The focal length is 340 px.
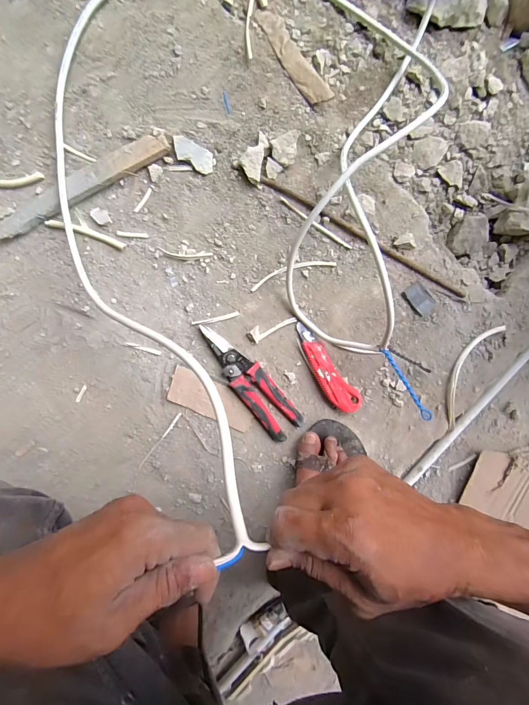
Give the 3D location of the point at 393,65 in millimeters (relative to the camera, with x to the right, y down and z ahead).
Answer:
(187, -415, 495)

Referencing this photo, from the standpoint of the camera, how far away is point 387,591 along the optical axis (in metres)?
0.195

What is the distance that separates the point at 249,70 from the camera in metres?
0.475

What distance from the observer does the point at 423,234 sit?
526 millimetres

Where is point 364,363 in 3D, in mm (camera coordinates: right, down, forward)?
(160, 17, 548)

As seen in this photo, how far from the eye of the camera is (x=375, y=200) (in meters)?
0.508

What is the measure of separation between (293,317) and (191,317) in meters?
0.155

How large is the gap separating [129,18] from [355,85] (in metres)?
0.317

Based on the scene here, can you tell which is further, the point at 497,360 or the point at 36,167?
the point at 497,360

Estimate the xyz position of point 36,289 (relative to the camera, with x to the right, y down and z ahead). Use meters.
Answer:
(-0.330, -0.091, 0.497)

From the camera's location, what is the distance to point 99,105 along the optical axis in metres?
0.469

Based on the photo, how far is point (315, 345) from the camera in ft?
1.726

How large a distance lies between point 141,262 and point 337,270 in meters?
0.293

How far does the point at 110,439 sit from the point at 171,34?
577 millimetres

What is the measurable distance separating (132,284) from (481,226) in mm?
553

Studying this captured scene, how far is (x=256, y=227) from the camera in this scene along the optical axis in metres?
0.507

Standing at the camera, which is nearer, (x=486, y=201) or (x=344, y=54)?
(x=344, y=54)

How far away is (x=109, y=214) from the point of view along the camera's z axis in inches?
19.28

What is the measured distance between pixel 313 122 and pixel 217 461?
524mm

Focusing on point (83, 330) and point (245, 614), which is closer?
point (83, 330)

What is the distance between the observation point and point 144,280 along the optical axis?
0.505 metres
